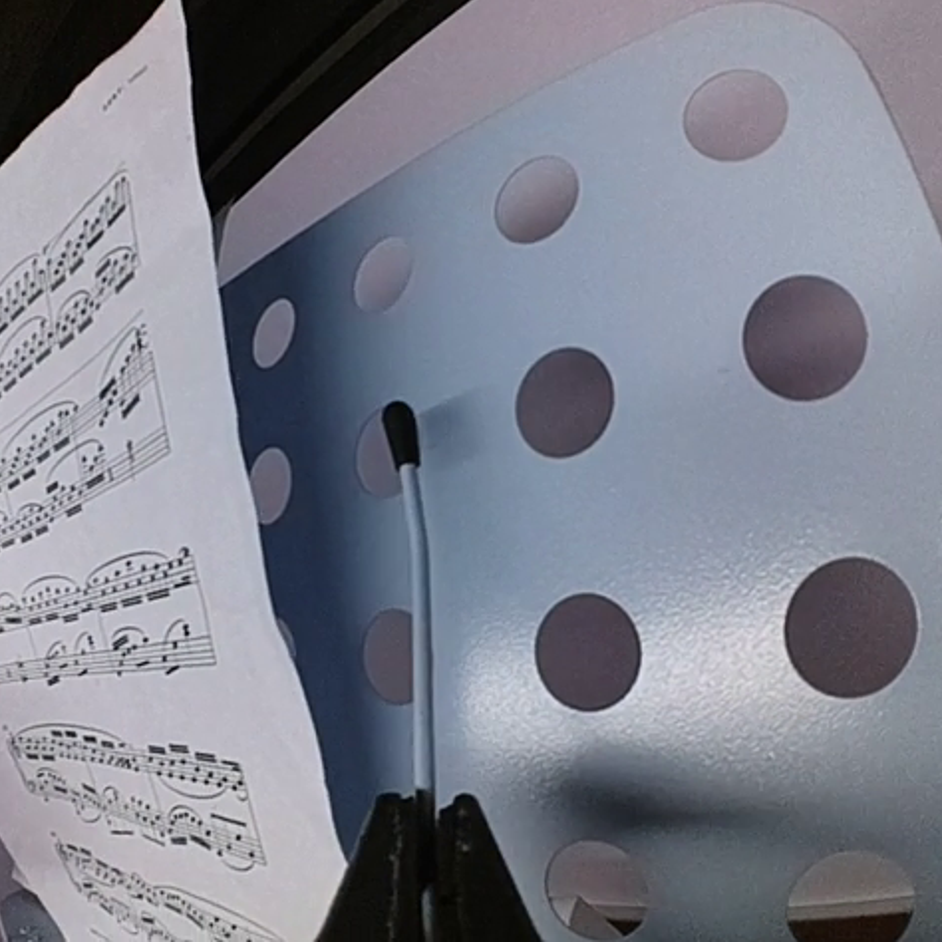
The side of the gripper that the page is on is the left.
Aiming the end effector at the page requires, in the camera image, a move up.
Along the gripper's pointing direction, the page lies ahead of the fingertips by 10.7 cm.
